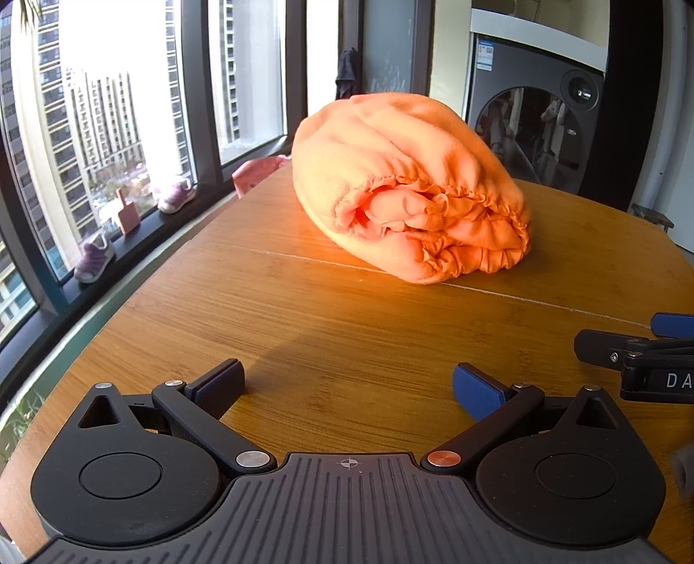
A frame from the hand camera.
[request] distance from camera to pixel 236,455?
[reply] 6.1 cm.
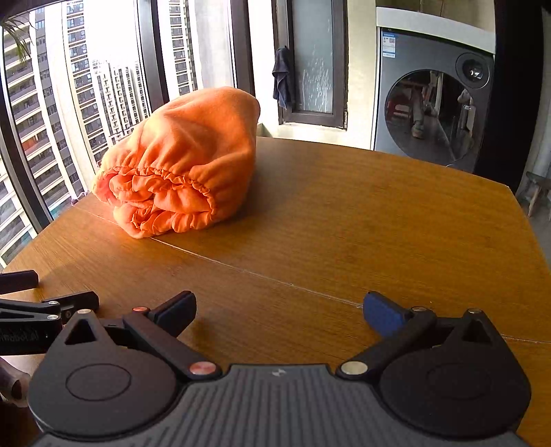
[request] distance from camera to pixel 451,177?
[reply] 29.5 cm.
